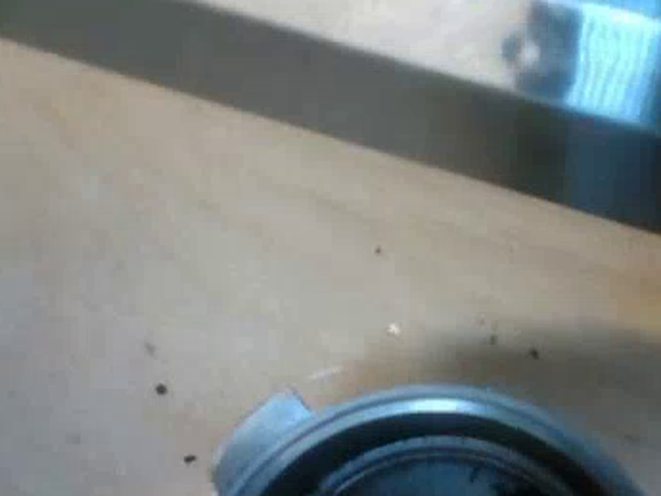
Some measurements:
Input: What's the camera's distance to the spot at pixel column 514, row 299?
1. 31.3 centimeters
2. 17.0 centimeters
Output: 2
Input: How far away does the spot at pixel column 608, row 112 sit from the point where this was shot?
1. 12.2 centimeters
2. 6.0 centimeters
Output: 1
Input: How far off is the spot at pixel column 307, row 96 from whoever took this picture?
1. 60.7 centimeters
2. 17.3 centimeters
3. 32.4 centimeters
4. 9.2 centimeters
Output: 2
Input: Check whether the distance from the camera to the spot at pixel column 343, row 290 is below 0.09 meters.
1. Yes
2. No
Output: 2
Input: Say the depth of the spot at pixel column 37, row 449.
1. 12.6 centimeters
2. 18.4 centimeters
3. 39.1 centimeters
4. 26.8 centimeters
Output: 2
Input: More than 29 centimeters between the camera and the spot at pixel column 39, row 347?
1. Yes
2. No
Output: 2
